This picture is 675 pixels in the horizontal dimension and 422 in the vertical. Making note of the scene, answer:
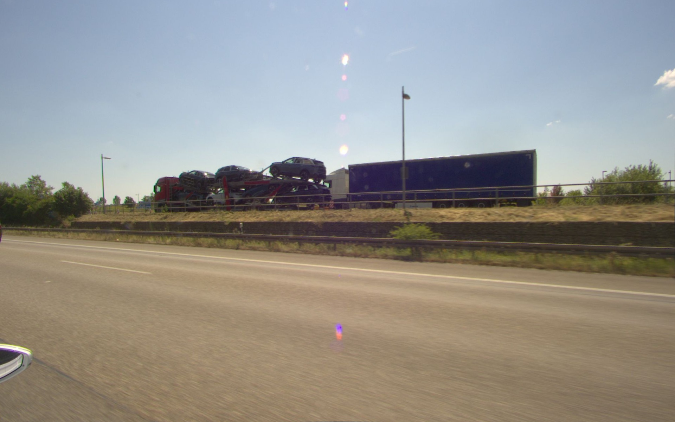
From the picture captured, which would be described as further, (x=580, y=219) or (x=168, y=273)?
(x=580, y=219)

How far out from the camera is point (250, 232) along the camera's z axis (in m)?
22.4

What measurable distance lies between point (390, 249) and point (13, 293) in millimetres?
11500

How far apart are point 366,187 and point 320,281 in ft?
65.2

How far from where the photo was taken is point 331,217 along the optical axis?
1989cm

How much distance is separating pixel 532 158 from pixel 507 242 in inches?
409

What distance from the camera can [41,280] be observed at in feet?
28.8

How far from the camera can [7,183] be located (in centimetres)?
5110

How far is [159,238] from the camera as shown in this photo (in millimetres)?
21866

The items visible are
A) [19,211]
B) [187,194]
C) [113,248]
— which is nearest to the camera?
[113,248]

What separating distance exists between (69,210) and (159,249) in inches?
1207

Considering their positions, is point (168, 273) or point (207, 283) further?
point (168, 273)

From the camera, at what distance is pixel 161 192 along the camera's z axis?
34736mm

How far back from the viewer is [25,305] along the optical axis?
6198 mm

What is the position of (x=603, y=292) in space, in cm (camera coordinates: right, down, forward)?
(565, 154, 733)

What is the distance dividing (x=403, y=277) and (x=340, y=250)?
605cm

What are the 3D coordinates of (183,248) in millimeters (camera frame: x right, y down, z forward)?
(-8281, 1595, 18479)

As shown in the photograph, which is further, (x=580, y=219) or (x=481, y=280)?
(x=580, y=219)

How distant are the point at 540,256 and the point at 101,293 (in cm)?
1254

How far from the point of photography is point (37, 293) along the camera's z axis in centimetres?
728

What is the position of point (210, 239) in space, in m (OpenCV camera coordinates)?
(-7.83, 1.31, 21.19)

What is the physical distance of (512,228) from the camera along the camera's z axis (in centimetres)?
1420

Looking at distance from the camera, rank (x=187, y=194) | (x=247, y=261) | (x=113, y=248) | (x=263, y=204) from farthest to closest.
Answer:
(x=187, y=194)
(x=263, y=204)
(x=113, y=248)
(x=247, y=261)
